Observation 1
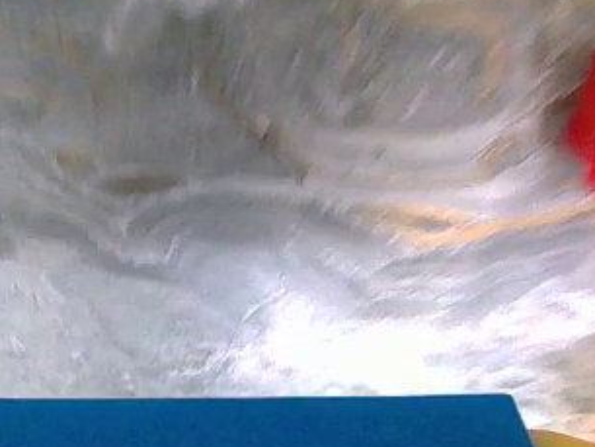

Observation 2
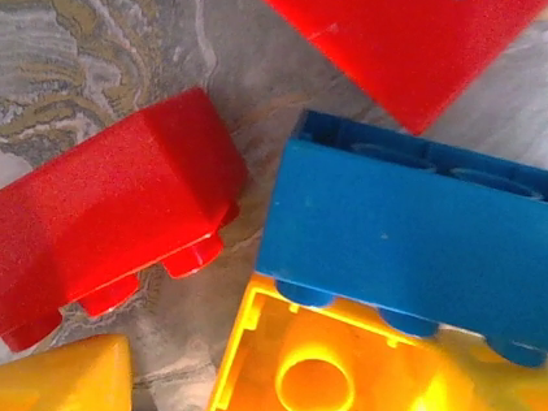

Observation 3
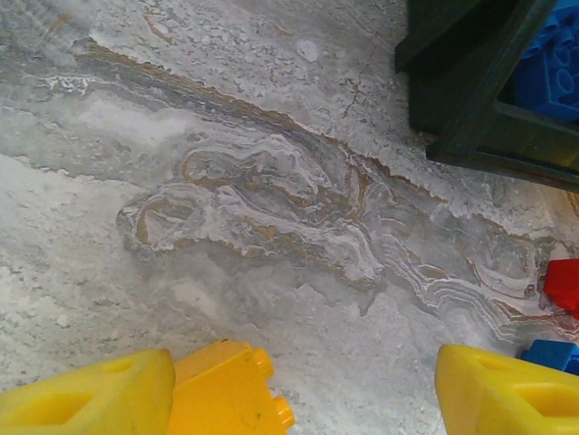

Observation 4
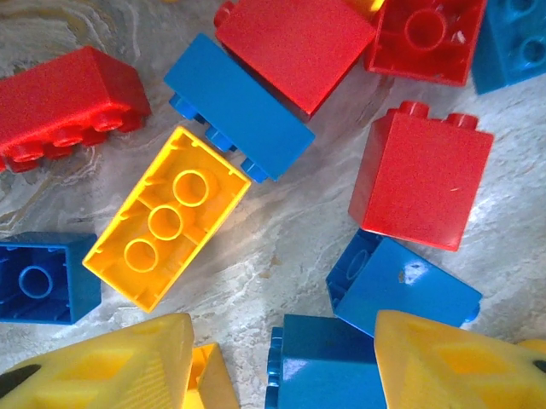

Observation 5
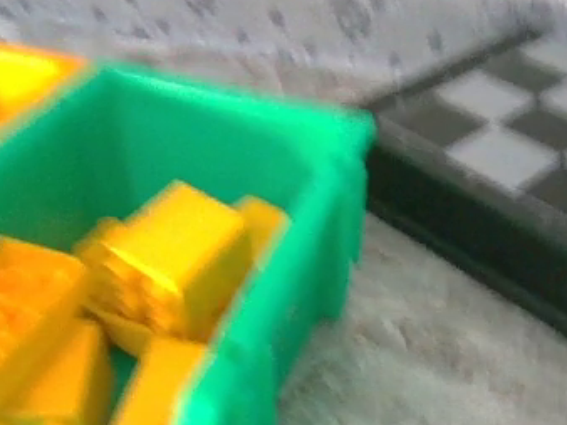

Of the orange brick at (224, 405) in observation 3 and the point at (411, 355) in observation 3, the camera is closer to the orange brick at (224, 405) in observation 3.
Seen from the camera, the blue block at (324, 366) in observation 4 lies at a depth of 11.4 centimeters.
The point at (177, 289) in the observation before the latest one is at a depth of 14.7 centimeters.
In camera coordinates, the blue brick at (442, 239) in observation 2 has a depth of 6.4 centimeters.
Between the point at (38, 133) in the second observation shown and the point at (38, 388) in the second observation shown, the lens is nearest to the point at (38, 388) in the second observation shown.
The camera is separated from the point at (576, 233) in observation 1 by 14.7 centimeters.
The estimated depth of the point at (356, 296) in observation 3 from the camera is 15.8 centimeters.
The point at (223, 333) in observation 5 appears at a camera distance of 17.1 centimeters.
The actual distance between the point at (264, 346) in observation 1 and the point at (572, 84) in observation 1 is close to 7.4 centimeters.
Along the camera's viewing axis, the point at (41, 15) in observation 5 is 53.0 centimeters out.
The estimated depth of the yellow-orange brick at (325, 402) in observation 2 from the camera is 8.9 centimeters.
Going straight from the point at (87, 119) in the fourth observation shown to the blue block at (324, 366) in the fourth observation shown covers 11.7 centimeters.
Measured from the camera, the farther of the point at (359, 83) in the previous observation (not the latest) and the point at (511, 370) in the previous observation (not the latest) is the point at (359, 83) in the previous observation (not the latest).
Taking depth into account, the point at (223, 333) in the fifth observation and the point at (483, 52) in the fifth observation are 28.0 centimeters apart.
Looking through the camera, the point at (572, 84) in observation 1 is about 13.7 centimeters away.
